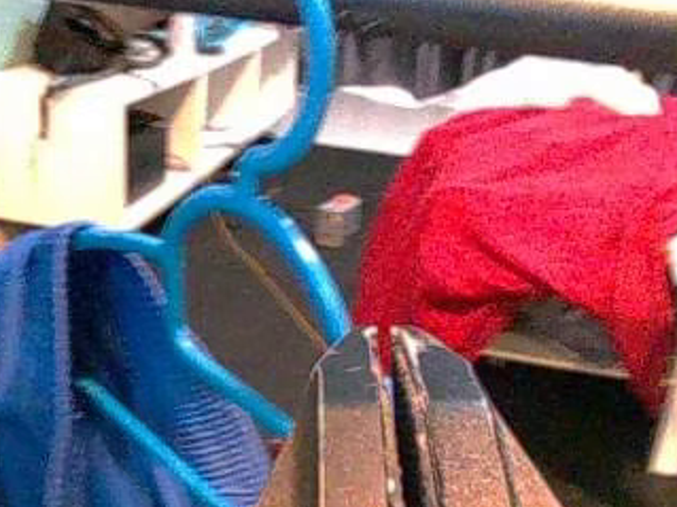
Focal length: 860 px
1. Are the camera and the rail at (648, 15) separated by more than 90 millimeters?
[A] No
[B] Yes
[B]
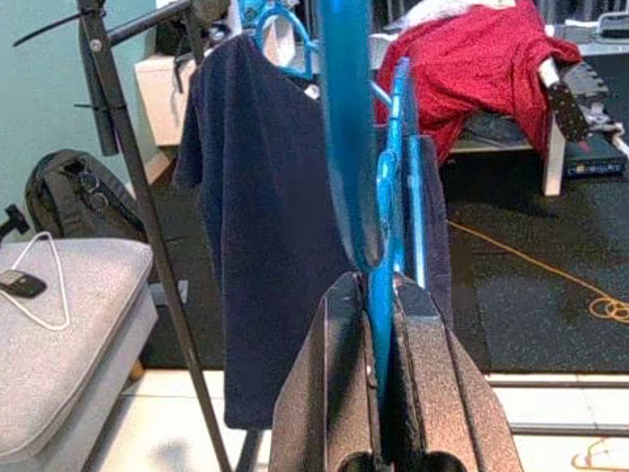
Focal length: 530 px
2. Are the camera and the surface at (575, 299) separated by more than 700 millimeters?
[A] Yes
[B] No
[A]
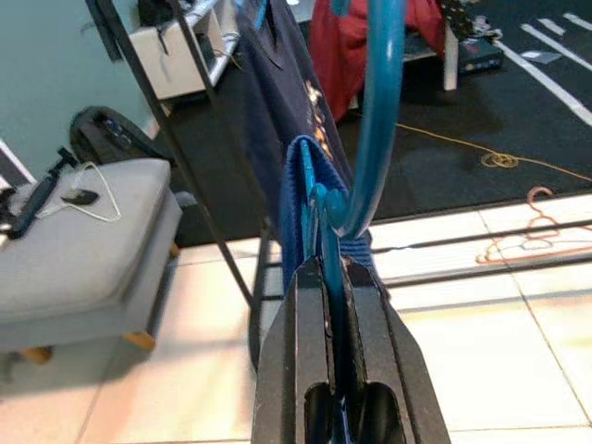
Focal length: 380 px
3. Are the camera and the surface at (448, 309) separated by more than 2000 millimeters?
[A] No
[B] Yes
[A]
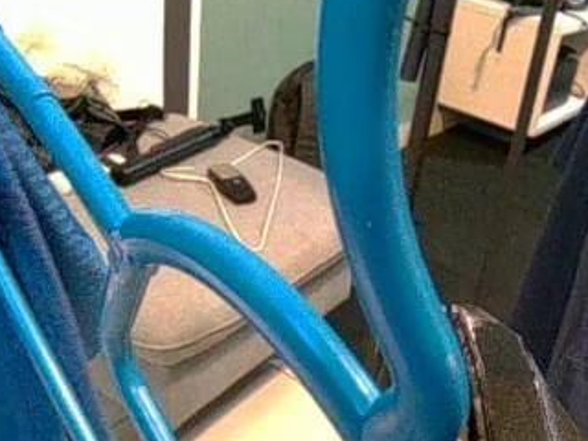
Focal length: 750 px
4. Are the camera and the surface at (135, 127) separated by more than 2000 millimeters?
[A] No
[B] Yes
[A]
